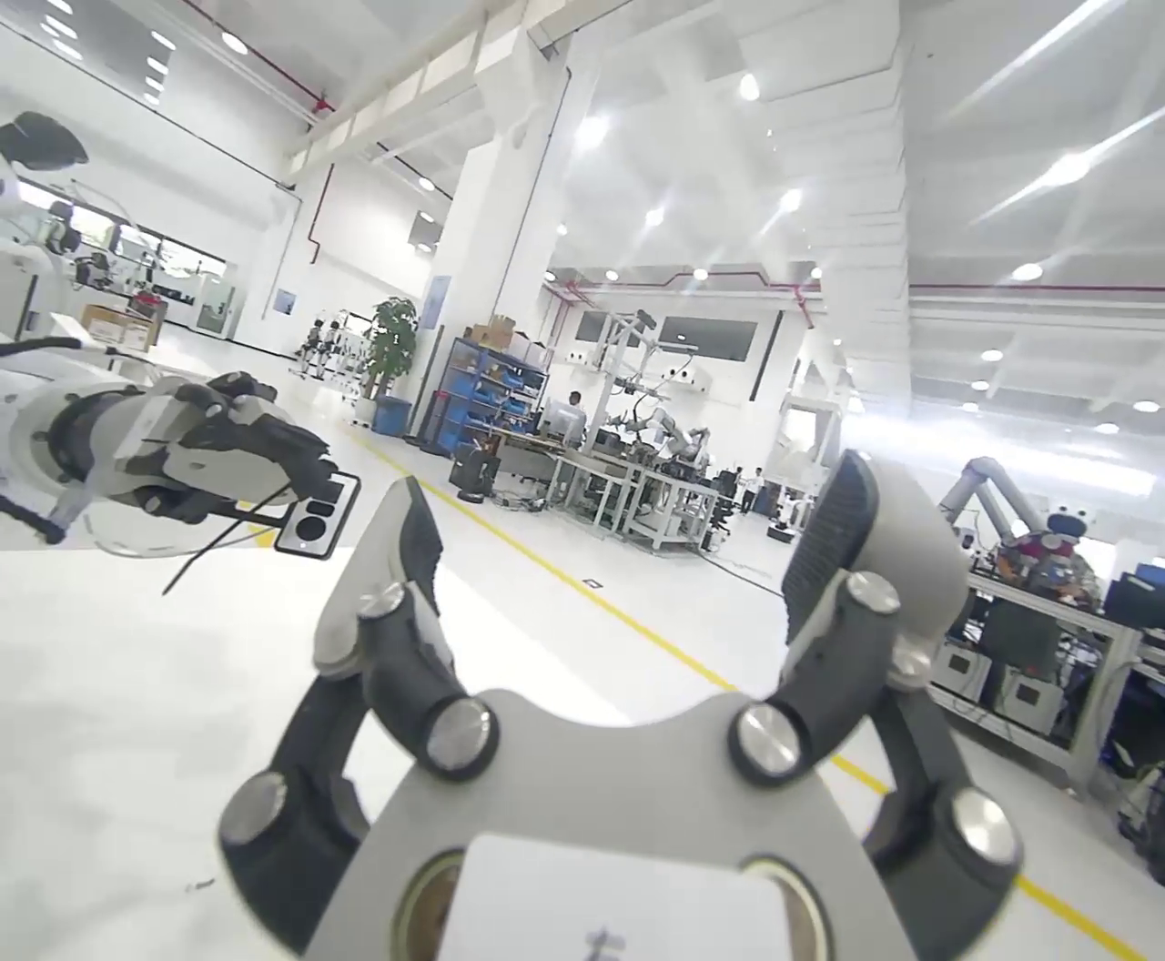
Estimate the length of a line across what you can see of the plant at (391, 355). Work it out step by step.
Actual size ≈ 117.9 cm
Edges: (387, 390), (398, 297)
Size in the image = √((398 − 387)² + (390 − 297)²) = 94 px
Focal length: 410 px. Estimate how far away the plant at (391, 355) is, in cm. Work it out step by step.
Distance from the camera = focal length × actual size ÷ size in the image = 410 × 117.9 ÷ 94 = 514.2 cm
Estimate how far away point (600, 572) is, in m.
3.07
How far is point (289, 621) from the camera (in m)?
0.48
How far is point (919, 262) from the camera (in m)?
5.54
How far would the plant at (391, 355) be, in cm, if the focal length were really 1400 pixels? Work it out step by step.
Distance from the camera = focal length × actual size ÷ size in the image = 1400 × 117.9 ÷ 94 = 1756.0 cm
